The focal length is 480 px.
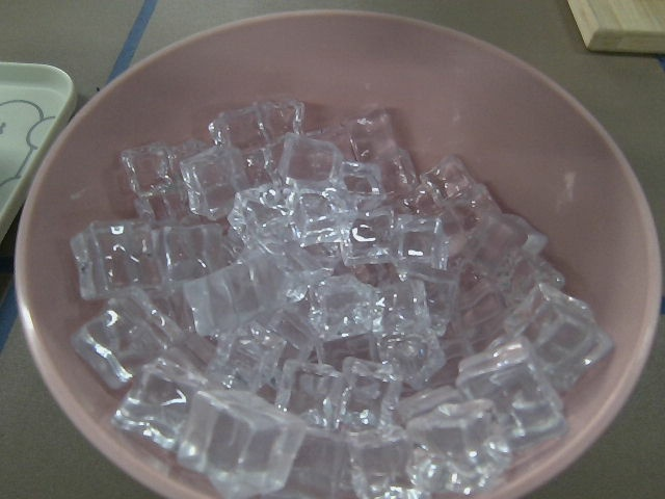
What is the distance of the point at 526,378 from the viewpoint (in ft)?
0.471

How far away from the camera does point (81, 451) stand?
204 mm

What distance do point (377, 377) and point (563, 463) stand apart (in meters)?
0.066

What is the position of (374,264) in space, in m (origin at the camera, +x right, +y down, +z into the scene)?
(0.017, 0.005, 0.201)

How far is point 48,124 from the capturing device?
0.305 metres

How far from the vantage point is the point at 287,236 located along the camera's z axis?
19.8cm

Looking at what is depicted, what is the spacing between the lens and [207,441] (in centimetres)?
12.7

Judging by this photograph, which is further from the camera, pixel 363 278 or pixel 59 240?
pixel 363 278

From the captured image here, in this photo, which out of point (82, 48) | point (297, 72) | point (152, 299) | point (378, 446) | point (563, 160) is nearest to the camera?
point (378, 446)

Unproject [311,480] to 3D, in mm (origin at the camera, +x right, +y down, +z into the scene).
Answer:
(-6, 63, 134)

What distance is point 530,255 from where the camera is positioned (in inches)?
7.71

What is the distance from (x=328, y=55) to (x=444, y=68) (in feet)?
0.172

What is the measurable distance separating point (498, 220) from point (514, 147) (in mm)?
36

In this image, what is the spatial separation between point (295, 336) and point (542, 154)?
12.7 cm

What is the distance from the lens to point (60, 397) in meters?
0.118

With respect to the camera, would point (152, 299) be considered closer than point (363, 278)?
Yes

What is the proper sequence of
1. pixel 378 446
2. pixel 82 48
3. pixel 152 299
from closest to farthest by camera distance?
pixel 378 446
pixel 152 299
pixel 82 48

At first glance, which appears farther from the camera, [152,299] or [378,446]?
[152,299]

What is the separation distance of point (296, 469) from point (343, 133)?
15.0 cm

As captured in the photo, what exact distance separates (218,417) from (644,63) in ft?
1.300

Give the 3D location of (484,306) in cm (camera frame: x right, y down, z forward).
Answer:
(6.1, 2.2, 19.5)

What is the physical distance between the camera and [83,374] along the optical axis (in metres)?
0.137

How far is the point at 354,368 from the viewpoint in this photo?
0.557 feet
